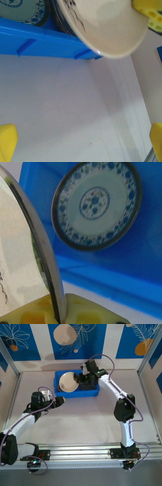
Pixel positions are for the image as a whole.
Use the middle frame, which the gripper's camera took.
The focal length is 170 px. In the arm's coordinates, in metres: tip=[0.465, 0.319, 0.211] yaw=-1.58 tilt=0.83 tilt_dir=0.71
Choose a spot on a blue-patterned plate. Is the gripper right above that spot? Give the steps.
Blue-patterned plate: pixel (96, 208)
Going straight down, the gripper lands at: (128, 281)
Offset right in the picture ≈ -0.048 m
Offset up in the picture ≈ 0.110 m
Picture right, in the arm's axes = (cos(yaw), sin(yaw)) = (cos(-1.58), sin(-1.58)) = (-0.009, -1.000)
Picture up, in the arm's axes = (-sin(yaw), cos(yaw)) = (1.000, -0.009)
Move = offset right × picture right + offset up × picture up = -0.048 × (-0.009, -1.000) + 0.110 × (1.000, -0.009) = (0.110, 0.047) m
New position = tip + move = (0.465, 0.319) + (0.110, 0.047) = (0.575, 0.366) m
Distance to move = √(0.110² + 0.047²) = 0.120 m
Lined up (within 0.02 m)? 0.120 ≥ 0.02, so no
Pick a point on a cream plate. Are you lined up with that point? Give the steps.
Cream plate: pixel (4, 247)
Going straight down, the gripper lands at: (128, 281)
Offset right in the picture ≈ -0.078 m
Offset up in the picture ≈ 0.037 m
Picture right, in the arm's axes = (cos(yaw), sin(yaw)) = (cos(-1.58), sin(-1.58)) = (-0.009, -1.000)
Picture up, in the arm's axes = (-sin(yaw), cos(yaw)) = (1.000, -0.009)
Move = offset right × picture right + offset up × picture up = -0.078 × (-0.009, -1.000) + 0.037 × (1.000, -0.009) = (0.038, 0.078) m
New position = tip + move = (0.465, 0.319) + (0.038, 0.078) = (0.503, 0.397) m
Distance to move = √(0.038² + 0.078²) = 0.087 m
Lined up (within 0.02 m)? 0.087 ≥ 0.02, so no
